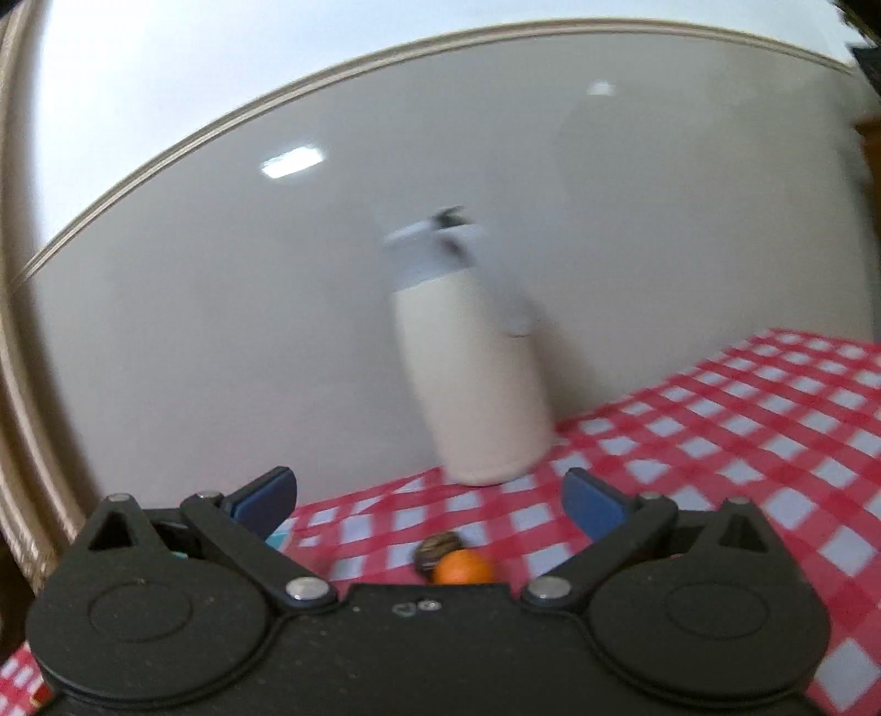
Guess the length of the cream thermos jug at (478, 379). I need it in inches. 10.5 in
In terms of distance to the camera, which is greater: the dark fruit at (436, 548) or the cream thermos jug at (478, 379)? the cream thermos jug
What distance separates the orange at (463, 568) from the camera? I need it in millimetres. 241 mm
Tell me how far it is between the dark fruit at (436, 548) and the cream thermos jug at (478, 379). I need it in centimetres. 15.9 cm
